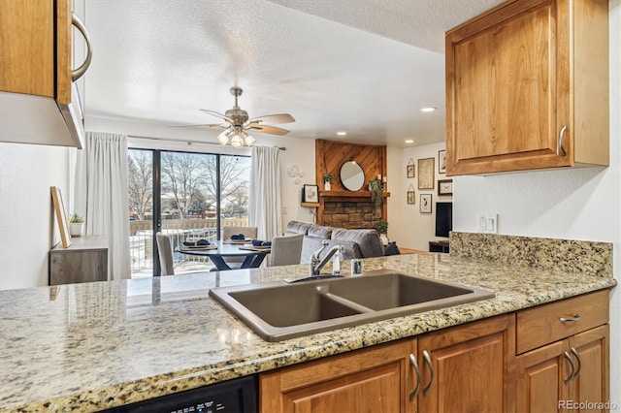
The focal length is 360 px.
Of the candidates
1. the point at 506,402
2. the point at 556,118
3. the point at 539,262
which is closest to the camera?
the point at 506,402

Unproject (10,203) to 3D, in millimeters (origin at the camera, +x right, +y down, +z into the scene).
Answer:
(-1316, -15, 1584)

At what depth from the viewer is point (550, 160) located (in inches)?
55.9

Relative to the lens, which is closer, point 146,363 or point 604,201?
point 146,363

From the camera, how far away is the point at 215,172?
5773 mm

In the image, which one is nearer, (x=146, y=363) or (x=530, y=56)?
(x=146, y=363)

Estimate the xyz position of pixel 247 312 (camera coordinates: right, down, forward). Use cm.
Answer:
(-17, 30, 101)

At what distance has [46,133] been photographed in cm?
95

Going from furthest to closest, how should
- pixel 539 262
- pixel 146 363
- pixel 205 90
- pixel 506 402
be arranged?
pixel 205 90, pixel 539 262, pixel 506 402, pixel 146 363

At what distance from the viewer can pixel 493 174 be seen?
6.17 ft

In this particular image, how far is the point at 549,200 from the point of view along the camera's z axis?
1718mm

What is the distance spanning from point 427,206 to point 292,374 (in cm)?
674

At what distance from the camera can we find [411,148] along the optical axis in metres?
7.42

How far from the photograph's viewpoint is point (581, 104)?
1418 mm

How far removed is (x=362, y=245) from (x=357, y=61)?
1.82 m

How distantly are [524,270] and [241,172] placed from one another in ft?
16.0

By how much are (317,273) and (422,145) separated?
6.28m

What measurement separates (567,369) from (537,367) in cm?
20

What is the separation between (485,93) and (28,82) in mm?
1651

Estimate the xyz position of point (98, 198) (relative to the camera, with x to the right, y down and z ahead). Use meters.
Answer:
(-2.81, -0.11, 4.80)

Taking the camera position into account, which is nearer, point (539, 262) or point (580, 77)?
point (580, 77)

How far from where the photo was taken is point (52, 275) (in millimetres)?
2406

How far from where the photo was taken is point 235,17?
7.55 ft
